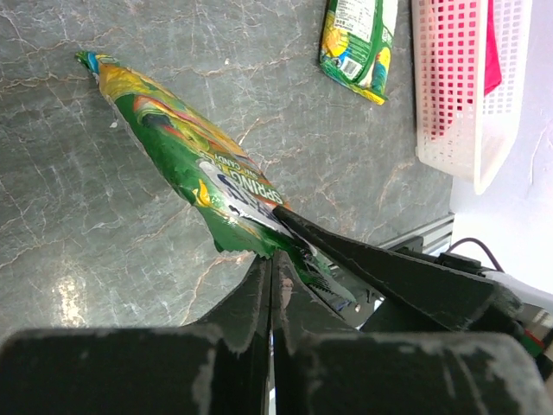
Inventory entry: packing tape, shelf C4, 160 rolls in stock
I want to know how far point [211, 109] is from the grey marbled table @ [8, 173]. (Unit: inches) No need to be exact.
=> Around 6 in, point to point.
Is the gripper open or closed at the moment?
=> The gripper is closed on a green snack packet.
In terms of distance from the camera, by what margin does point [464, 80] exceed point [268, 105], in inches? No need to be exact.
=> Close to 6 in.
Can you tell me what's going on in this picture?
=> A black gripper is holding a green snack packet over a grey marbled surface, with another green packet and a white plastic basket nearby.
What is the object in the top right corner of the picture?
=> A white plastic basket with holes
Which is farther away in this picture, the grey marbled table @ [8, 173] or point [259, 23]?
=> Looks like point [259, 23].
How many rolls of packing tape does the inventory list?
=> The inventory lists 160 rolls of packing tape.
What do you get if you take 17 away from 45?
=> Taking 17 away from 45 leaves 28.
